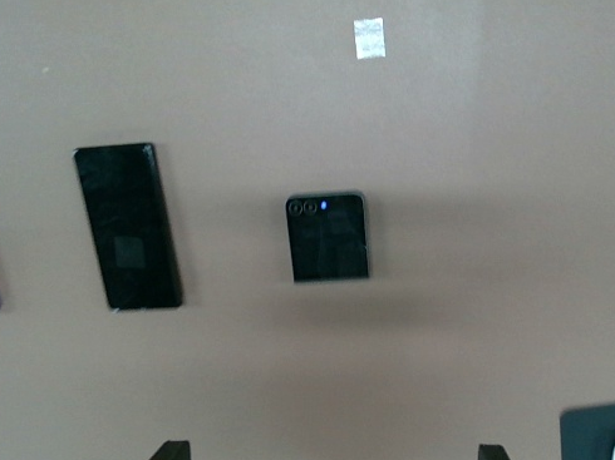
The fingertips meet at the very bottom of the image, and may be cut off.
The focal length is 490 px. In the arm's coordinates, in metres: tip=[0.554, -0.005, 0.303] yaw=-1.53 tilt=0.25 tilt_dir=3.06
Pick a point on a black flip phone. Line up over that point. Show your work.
Black flip phone: at (118, 174)
Spot straight below the gripper: (364, 230)
Gap right in the picture ≈ -0.221 m
Gap up in the picture ≈ 0.056 m
Picture right, in the arm's axes = (cos(yaw), sin(yaw)) = (cos(-1.53), sin(-1.53)) = (0.041, -0.999)
Picture up, in the arm's axes = (-sin(yaw), cos(yaw)) = (0.999, 0.041)
Move = gap right × picture right + gap up × picture up = -0.221 × (0.041, -0.999) + 0.056 × (0.999, 0.041) = (0.047, 0.223) m
New position = tip + move = (0.554, -0.005) + (0.047, 0.223) = (0.601, 0.218) m
Distance to move = √(0.047² + 0.223²) = 0.228 m
Lined up before moving (within 0.02 m)? 0.228 ≥ 0.02, so no
